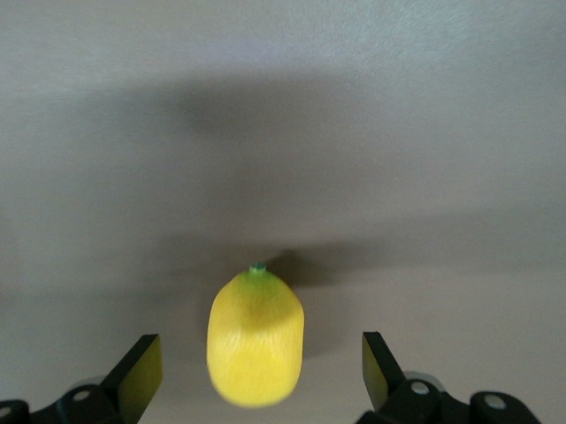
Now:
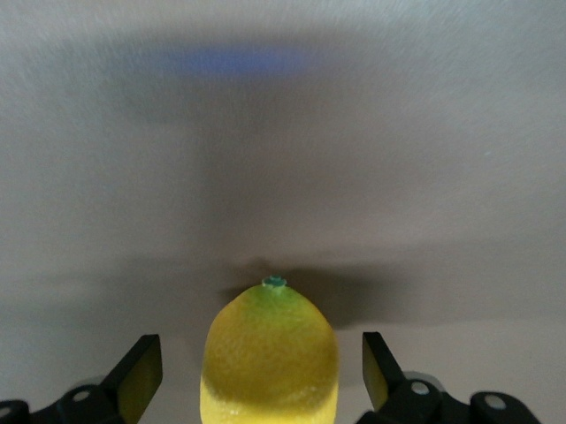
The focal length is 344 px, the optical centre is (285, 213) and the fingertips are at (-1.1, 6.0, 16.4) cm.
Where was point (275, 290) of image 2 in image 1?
[258, 275]
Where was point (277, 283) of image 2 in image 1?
[259, 269]
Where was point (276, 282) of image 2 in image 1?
[259, 267]
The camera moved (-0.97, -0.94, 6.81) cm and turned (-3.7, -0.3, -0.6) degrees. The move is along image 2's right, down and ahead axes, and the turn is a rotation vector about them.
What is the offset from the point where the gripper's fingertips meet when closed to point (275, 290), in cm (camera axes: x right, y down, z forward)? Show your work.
Match in image 1: (258, 275)
Lens distortion: small
Corrected for the turn = (258, 275) rotated by (3.7, 0.3, 0.6) degrees = (260, 252)
Parallax in y = 252 - 290 = -38 px
Pixels from centre = 252 - 213 = 39 px
Depth = (focal length × move down - pixels from centre × move ahead) / parallax = (344 × (-0.94) - 39 × 6.81) / (-38) = (-323.36 - 265.59) / (-38) = -588.95 / (-38) = 15.5 cm
Right of the camera = (x - centre x) × depth / focal length = (275 - 285) × 15.5 / 344 = -0.5 cm
Down from the camera = (y - centre y) × depth / focal length = (290 - 213) × 15.5 / 344 = 3.5 cm
Offset = (right, down, depth) - fingertips = (-0.5, 3.5, 15.5) - (-1.1, 6.0, 16.4) = (0.6, -2.5, -0.9) cm
Between the fingers? no
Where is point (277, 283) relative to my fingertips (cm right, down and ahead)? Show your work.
Match in image 1: (259, 269)
Lens distortion: small
Corrected for the turn = (259, 269) rotated by (3.7, 0.3, 0.6) degrees = (261, 246)
Parallax in y = 246 - 283 = -37 px
Pixels from centre = 246 - 213 = 33 px
Depth = (focal length × move down - pixels from centre × move ahead) / parallax = (344 × (-0.94) - 33 × 6.81) / (-37) = (-323.36 - 224.73) / (-37) = -548.09 / (-37) = 14.8 cm
Right of the camera = (x - centre x) × depth / focal length = (277 - 285) × 14.8 / 344 = -0.3 cm
Down from the camera = (y - centre y) × depth / focal length = (283 - 213) × 14.8 / 344 = 3.0 cm
Offset = (right, down, depth) - fingertips = (-0.3, 3.0, 14.8) - (-1.1, 6.0, 16.4) = (0.8, -3.0, -1.6) cm
Between the fingers? no
